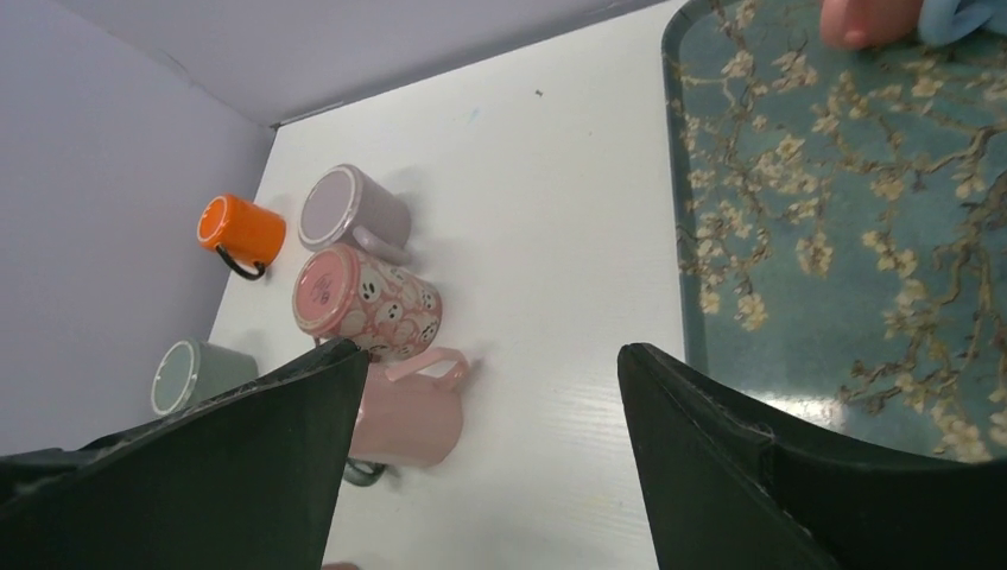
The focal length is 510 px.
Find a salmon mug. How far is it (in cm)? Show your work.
Position in the image: (365, 302)
Opposite edges: (298, 278), (434, 334)
Size in pixels = sqrt((434 - 298)^2 + (334 - 278)^2) = 147 px
True size: about 13.8 cm
Distance = focal length * true size / size in pixels = 510 * 13.8 / 147 = 47.9 cm
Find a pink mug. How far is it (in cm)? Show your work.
Position in the image: (407, 430)
Opposite edges: (402, 465), (416, 356)
Size in pixels = sqrt((416 - 402)^2 + (465 - 356)^2) = 110 px
True size: about 9.5 cm
Distance = focal length * true size / size in pixels = 510 * 9.5 / 110 = 44.0 cm
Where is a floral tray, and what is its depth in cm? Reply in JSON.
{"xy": [841, 147], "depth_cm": 35.0}
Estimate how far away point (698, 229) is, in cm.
39.1
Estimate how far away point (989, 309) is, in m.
0.28
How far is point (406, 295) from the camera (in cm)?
48.2
